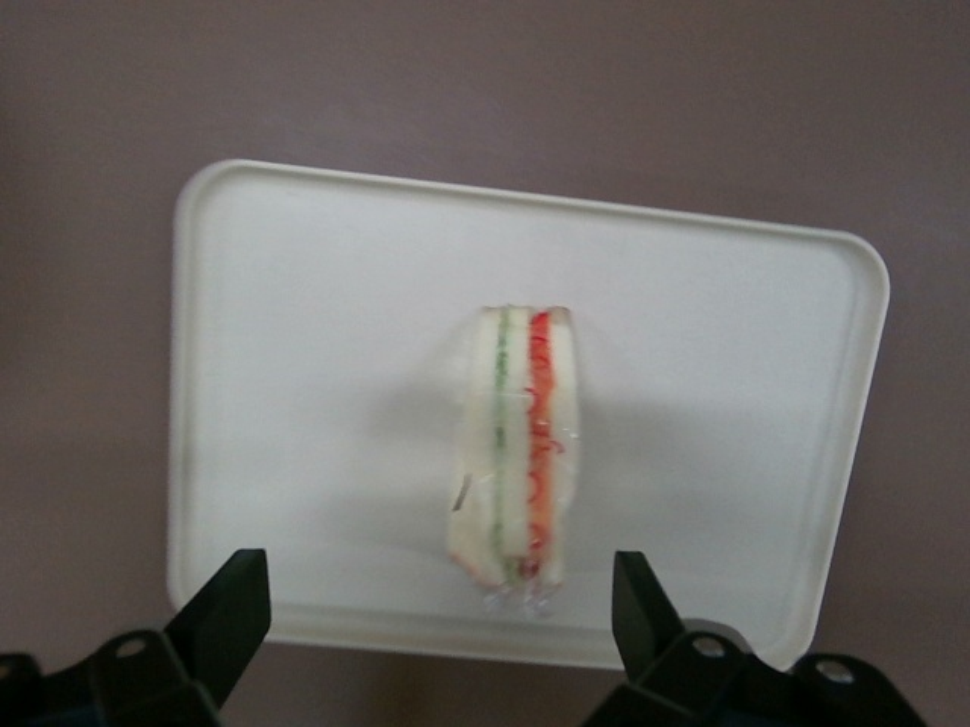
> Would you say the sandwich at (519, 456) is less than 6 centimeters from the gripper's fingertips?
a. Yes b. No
b. No
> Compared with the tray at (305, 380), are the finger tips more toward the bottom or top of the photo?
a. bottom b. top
a. bottom
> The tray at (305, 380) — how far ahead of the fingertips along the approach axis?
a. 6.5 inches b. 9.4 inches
a. 6.5 inches
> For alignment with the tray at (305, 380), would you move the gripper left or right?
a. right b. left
b. left
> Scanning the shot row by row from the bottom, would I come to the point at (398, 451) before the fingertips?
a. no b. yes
a. no
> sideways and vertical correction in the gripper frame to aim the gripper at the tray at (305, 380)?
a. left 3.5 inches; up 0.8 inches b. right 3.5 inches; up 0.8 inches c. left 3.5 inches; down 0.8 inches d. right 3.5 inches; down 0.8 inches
a. left 3.5 inches; up 0.8 inches
